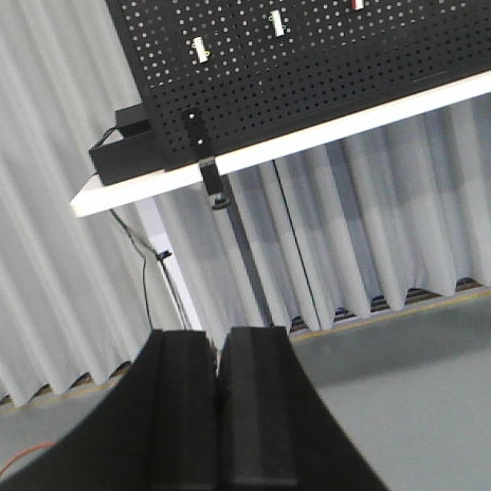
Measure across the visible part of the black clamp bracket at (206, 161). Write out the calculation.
Physical size ≈ 17.8 cm
Endpoints: (188, 108), (223, 208)
Size in the image = sqrt((223 - 188)^2 + (208 - 108)^2) = 106 px
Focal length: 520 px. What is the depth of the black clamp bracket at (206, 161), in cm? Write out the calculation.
Depth = focal length * physical size / size in the image = 520 * 17.8 / 106 = 87.3 cm
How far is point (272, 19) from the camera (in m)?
0.812
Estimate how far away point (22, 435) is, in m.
1.763
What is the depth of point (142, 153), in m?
0.932
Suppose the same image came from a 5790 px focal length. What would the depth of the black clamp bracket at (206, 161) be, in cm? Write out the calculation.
Depth = focal length * physical size / size in the image = 5790 * 17.8 / 106 = 972.3 cm
